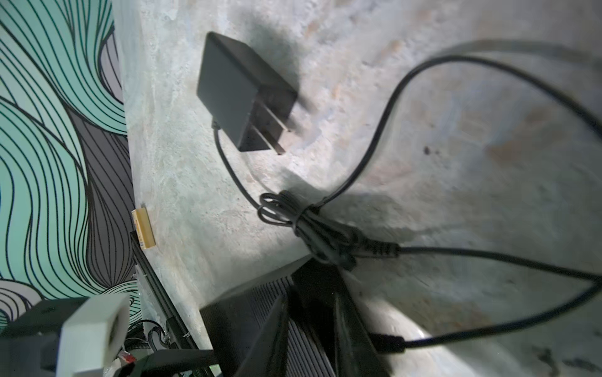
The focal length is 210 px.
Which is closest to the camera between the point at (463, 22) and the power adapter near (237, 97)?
point at (463, 22)

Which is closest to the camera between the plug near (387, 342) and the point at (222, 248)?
plug near (387, 342)

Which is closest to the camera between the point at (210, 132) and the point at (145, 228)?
point at (210, 132)

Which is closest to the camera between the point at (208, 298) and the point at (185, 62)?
point at (185, 62)

